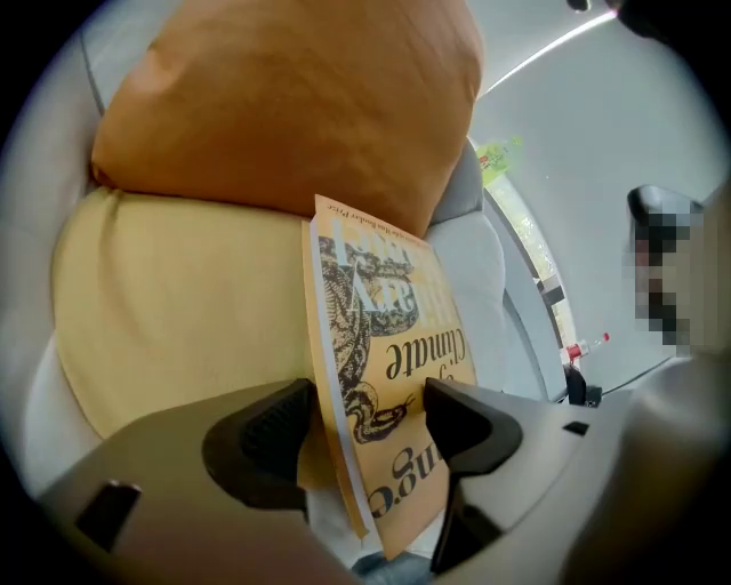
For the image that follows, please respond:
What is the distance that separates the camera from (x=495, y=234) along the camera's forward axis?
0.341m

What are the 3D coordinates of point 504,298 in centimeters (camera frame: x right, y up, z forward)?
(44.4, -1.8, 47.8)

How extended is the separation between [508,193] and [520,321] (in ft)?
1.519

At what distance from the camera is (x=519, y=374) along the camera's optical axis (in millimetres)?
539

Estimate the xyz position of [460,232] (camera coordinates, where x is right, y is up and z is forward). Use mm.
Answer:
(201, 131, 336)

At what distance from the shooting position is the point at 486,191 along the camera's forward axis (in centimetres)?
56.2

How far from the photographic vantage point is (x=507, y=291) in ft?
1.514

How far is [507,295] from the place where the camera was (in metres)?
0.466

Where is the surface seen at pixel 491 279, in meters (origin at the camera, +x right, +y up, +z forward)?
(0.243, 0.027, 0.297)

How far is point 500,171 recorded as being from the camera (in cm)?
35.9

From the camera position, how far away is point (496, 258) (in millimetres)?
317

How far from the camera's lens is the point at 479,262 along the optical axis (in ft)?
1.013

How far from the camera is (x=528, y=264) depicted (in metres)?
0.588
